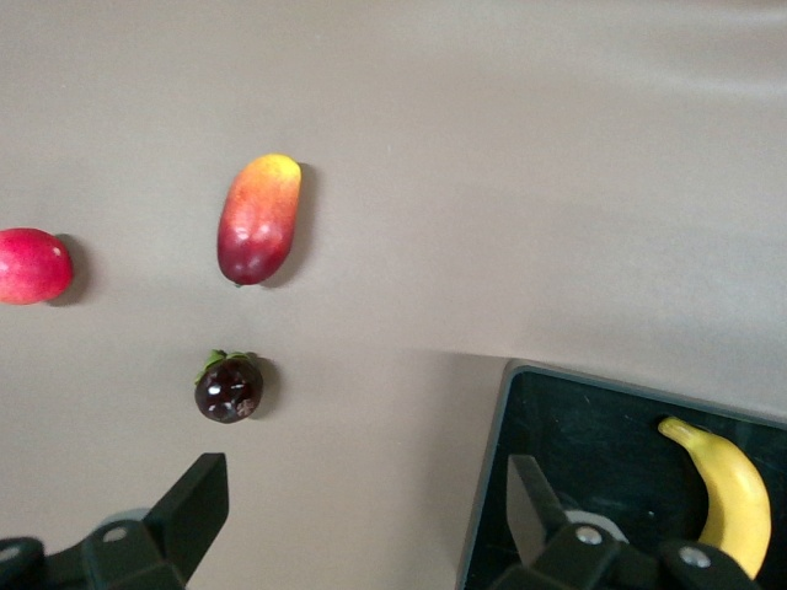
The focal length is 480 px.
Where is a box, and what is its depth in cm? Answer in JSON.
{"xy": [601, 455], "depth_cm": 42.2}
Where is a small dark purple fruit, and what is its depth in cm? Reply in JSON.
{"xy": [229, 386], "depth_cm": 42.0}
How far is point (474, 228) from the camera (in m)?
0.434
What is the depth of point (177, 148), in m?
0.473
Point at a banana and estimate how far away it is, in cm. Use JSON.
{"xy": [733, 499], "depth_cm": 37.4}
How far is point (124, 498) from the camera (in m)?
0.498
